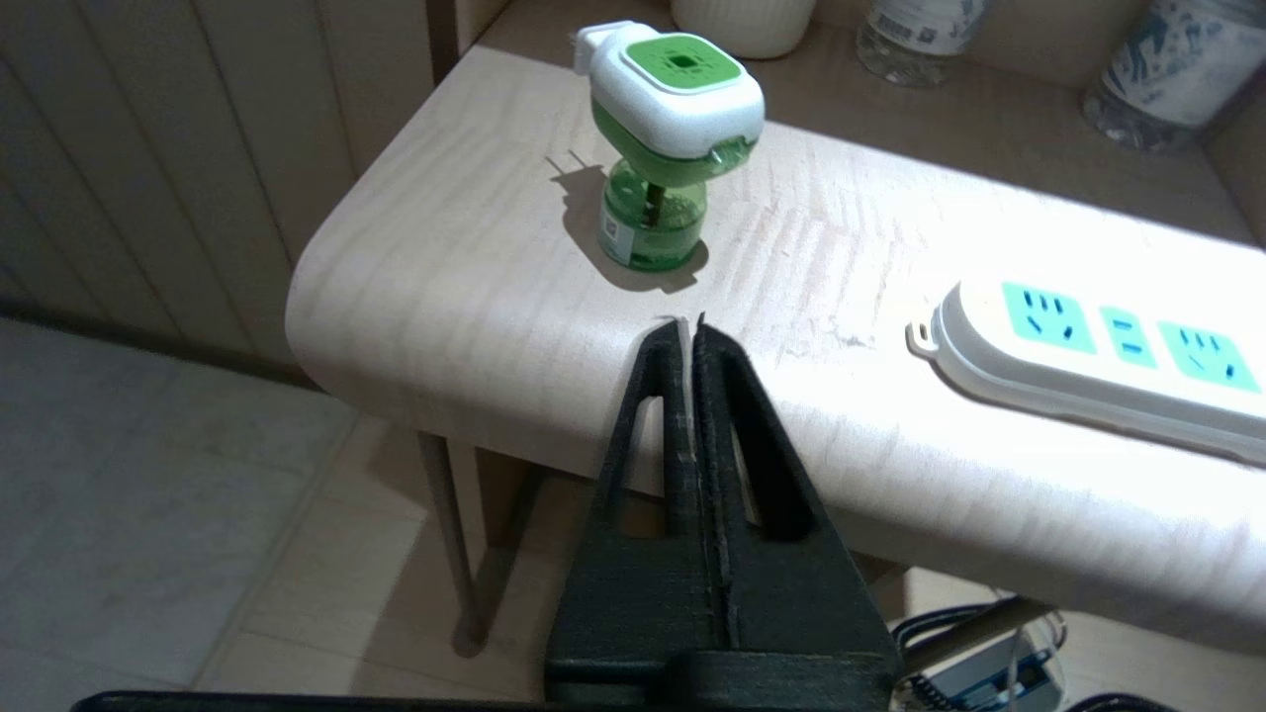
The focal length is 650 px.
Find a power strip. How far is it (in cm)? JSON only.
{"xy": [1070, 354], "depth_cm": 24.5}
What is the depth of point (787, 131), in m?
0.374
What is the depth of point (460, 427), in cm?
28.5
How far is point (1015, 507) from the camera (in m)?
0.254
